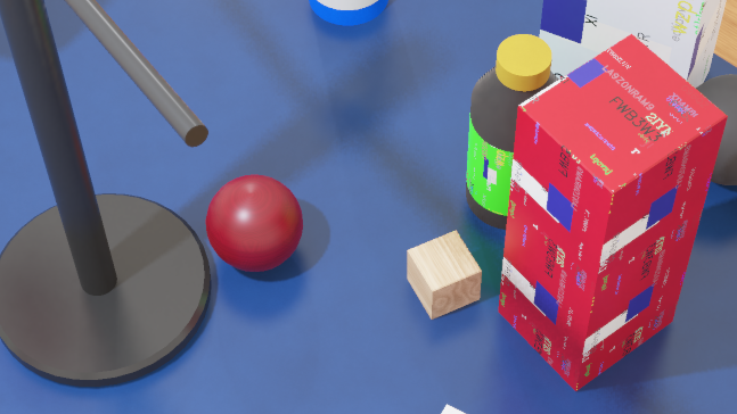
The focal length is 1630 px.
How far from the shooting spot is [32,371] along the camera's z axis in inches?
36.43

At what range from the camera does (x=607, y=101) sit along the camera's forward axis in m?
0.790

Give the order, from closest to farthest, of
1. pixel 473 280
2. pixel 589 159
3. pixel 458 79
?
pixel 589 159, pixel 473 280, pixel 458 79

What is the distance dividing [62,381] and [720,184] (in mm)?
411

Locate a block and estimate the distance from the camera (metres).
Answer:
[443, 274], 0.925 metres

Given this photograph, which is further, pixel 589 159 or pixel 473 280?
pixel 473 280

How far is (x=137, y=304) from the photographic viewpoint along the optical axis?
3.076ft

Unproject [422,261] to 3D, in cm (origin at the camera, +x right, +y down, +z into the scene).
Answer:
(3.1, 3.1, 93.1)

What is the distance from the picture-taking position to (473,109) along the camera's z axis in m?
0.919

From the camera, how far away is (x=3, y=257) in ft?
3.142

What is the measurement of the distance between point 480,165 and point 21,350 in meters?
0.283

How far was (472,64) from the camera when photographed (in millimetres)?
1055

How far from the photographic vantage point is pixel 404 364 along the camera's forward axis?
92.8cm

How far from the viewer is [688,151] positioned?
78.4 centimetres

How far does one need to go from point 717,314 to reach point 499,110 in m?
0.178

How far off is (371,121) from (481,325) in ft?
0.537

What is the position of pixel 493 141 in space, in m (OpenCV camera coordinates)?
(0.070, -0.037, 0.916)
